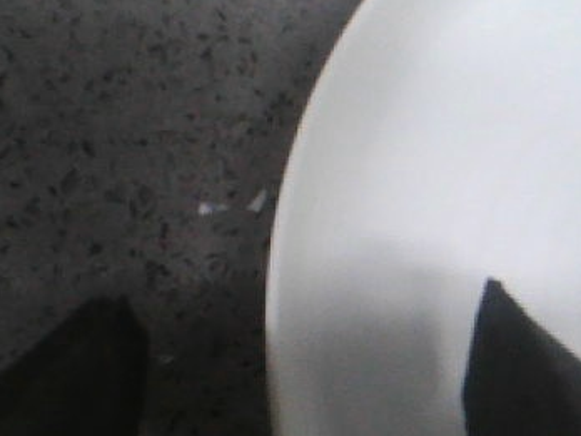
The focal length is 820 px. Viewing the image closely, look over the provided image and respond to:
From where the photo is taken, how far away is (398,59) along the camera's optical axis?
14.1 centimetres

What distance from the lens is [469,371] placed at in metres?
0.126

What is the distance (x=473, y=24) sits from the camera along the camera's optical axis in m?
0.151

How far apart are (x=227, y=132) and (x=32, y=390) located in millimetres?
67

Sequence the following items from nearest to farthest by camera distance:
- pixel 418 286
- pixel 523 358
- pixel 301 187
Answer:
1. pixel 523 358
2. pixel 301 187
3. pixel 418 286

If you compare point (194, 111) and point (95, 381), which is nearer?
point (95, 381)

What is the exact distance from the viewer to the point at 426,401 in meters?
0.144

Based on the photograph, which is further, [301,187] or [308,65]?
[308,65]

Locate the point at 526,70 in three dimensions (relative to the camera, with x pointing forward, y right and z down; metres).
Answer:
(0.158, 0.046, -0.029)

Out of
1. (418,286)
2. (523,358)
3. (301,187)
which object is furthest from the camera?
(418,286)

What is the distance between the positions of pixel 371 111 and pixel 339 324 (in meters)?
0.037

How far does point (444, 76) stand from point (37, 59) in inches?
2.86

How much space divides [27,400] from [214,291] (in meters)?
0.056

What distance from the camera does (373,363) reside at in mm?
142

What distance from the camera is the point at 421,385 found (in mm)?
144

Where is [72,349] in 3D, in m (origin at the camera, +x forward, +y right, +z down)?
(0.101, -0.026, 0.016)

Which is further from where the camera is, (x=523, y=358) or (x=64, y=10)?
(x=64, y=10)

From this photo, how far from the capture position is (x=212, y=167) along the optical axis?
14.5cm

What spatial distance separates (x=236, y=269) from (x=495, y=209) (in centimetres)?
5.0

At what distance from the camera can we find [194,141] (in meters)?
0.145

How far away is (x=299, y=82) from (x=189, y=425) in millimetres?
63

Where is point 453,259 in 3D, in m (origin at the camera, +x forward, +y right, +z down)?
(0.150, 0.030, 0.008)

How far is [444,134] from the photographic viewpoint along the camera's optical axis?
0.151 meters
